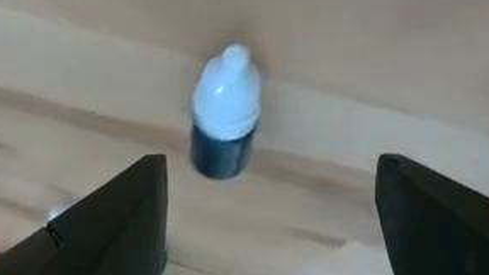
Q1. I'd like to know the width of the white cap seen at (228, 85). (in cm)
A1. 1.7

